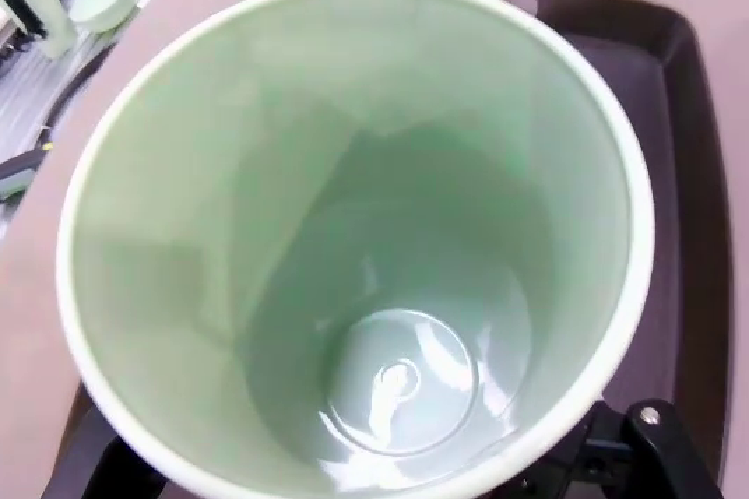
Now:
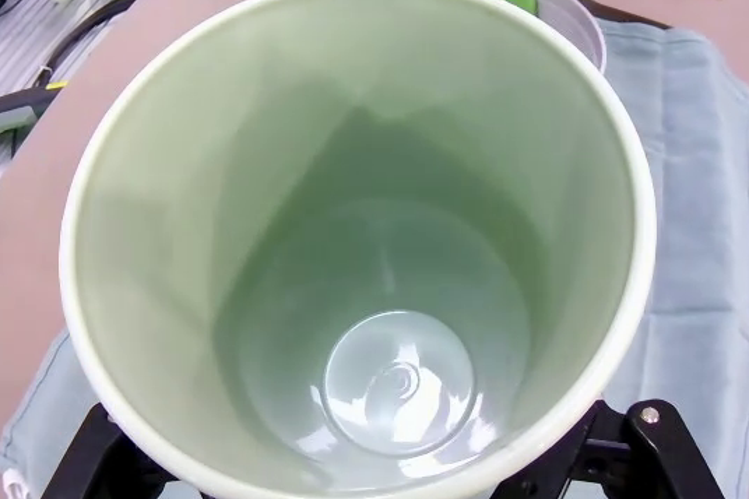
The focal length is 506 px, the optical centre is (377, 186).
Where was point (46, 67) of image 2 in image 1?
[46, 126]
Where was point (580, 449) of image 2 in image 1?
on the gripper
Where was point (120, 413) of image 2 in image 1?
on the gripper
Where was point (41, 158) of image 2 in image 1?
[33, 227]
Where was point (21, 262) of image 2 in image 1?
[24, 330]
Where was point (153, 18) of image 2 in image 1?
[125, 72]
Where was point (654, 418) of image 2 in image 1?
on the gripper
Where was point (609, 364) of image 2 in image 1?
on the gripper
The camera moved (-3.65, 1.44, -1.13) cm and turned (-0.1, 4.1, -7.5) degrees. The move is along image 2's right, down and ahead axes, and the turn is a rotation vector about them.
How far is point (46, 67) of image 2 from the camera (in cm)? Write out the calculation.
Match in image 1: (46, 126)
Lens distortion: too large to triangulate
Depth by eye ≈ 54.6 cm
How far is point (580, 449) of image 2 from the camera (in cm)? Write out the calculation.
Match in image 1: it moves with the camera, so can't triangulate
Depth by eye ≈ 8.1 cm
